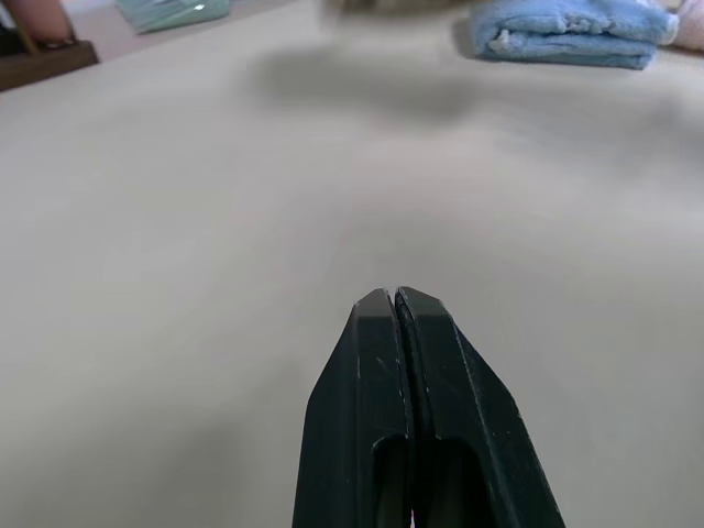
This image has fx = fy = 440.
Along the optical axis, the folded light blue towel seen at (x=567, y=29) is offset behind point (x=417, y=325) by 12 inches.
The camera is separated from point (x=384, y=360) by 3 inches.
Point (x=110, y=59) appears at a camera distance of 17 inches.
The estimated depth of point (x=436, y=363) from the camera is 3 inches.
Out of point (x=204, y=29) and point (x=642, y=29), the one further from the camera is point (x=204, y=29).
